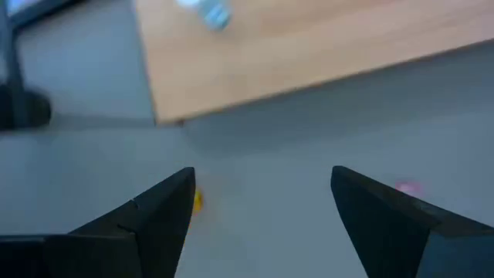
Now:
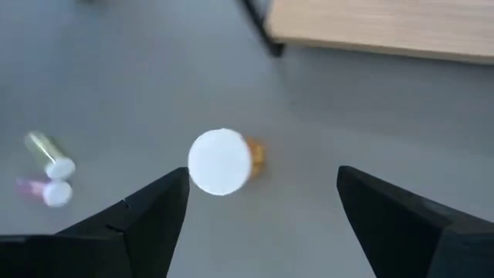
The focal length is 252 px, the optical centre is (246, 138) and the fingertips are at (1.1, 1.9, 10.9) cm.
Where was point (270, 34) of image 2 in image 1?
[159, 119]
